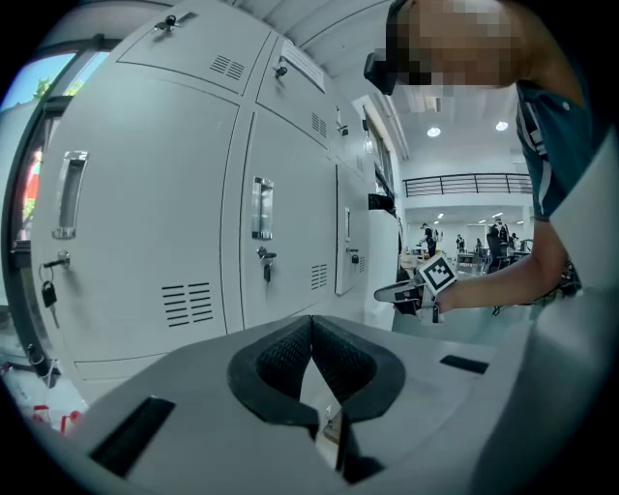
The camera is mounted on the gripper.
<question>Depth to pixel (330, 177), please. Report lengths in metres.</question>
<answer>Pixel (330, 177) has a depth from the camera of 0.414 m.</answer>
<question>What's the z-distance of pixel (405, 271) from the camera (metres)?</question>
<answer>From where the picture was taken, pixel (405, 271) is about 2.089 m away.</answer>
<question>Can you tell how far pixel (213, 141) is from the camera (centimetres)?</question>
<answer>The depth of pixel (213, 141) is 17.4 cm.</answer>
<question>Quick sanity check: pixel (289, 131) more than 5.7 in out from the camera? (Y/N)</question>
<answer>Y.</answer>
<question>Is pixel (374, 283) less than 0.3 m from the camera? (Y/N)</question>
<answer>N.</answer>
